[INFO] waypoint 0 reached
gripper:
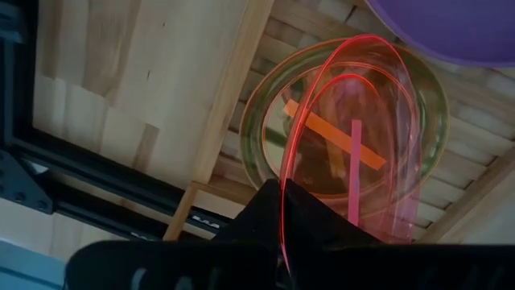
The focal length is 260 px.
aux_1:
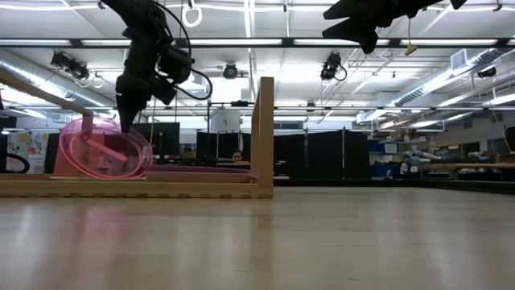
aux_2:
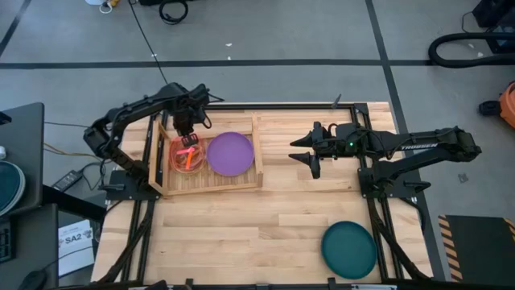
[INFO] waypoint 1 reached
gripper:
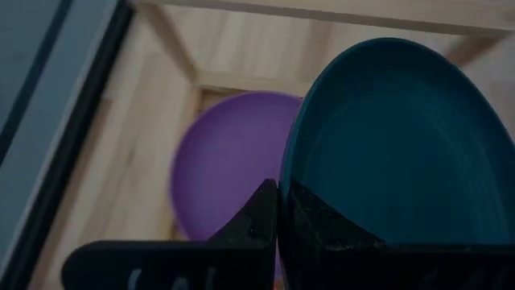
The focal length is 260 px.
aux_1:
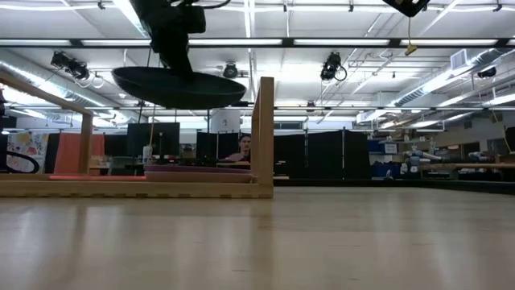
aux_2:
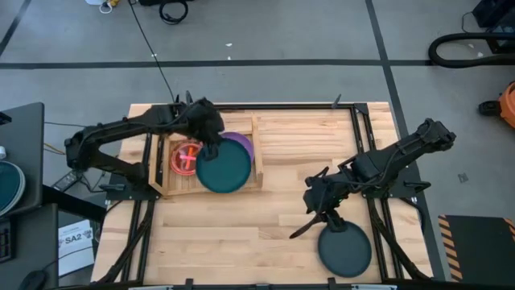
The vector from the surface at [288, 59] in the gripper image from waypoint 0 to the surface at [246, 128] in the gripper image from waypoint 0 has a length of 2 inches.
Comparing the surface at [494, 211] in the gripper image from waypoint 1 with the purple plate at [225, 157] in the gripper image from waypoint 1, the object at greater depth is the purple plate at [225, 157] in the gripper image from waypoint 1.
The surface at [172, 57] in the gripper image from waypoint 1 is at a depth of 10 inches.
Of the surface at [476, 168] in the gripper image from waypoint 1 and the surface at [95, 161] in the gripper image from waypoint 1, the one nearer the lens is the surface at [476, 168] in the gripper image from waypoint 1.
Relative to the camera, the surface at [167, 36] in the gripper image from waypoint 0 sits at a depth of 8 inches.
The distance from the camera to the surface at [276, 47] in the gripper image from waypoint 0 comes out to 7 inches.
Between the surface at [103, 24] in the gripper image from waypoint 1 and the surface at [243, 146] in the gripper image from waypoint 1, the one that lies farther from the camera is the surface at [103, 24] in the gripper image from waypoint 1.
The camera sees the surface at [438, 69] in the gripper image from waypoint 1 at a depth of 7 inches.
